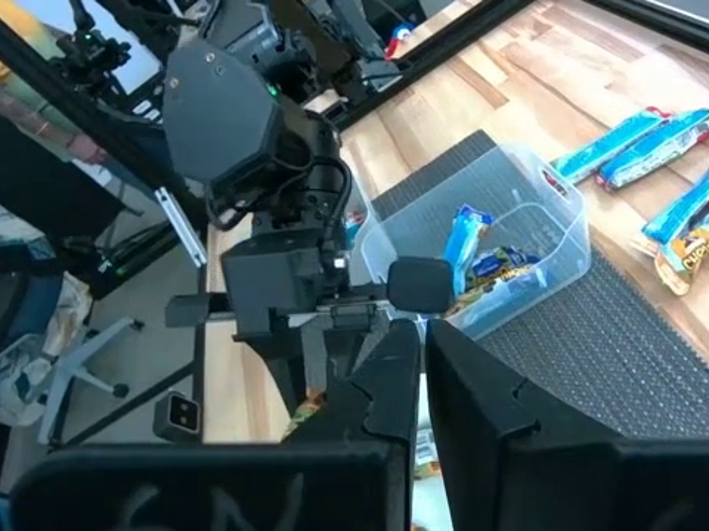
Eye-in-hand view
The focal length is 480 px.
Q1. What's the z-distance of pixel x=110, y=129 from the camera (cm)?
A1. 76.6

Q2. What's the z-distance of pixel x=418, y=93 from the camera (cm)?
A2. 78.6

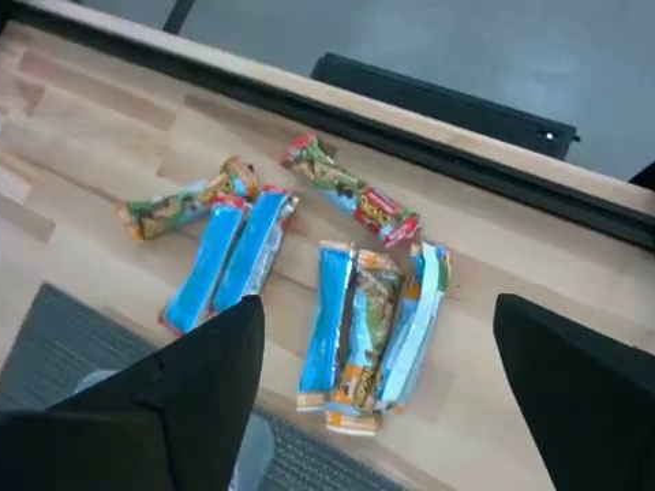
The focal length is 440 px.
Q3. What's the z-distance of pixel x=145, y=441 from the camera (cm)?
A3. 5.4

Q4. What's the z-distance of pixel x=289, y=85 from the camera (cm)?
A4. 40.2

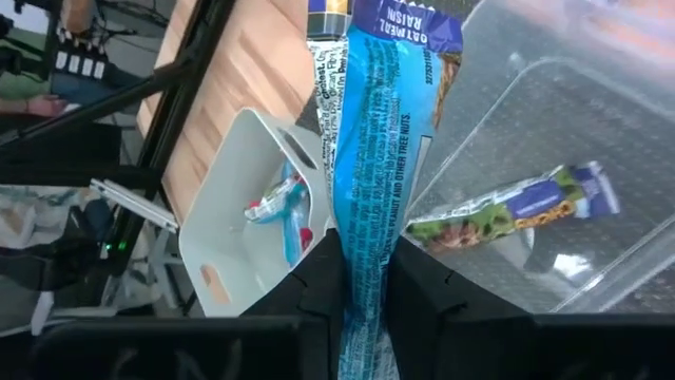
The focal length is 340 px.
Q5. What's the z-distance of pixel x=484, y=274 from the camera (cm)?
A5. 24.3

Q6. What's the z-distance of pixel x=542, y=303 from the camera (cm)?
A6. 21.9

